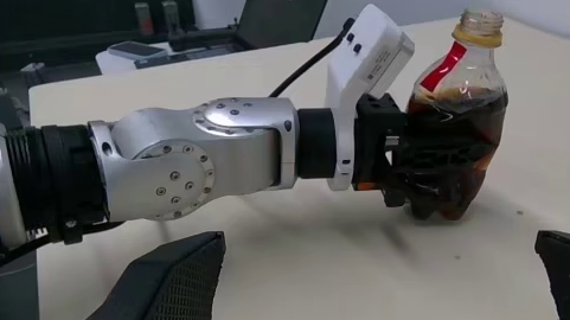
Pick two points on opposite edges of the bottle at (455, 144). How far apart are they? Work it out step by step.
Physical span ≈ 14.0 cm
Opposite edges: (453, 219), (460, 22)
Span in pixels = √((460 − 453)² + (219 − 22)²) = 197 px
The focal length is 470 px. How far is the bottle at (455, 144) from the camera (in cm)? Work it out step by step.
Depth = focal length × physical span ÷ span in pixels = 470 × 14.0 ÷ 197 = 33.4 cm
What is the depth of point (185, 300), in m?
0.080
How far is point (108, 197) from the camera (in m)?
0.251
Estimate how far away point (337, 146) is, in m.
0.304
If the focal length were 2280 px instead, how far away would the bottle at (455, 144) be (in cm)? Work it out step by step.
Depth = focal length × physical span ÷ span in pixels = 2280 × 14.0 ÷ 197 = 162.0 cm
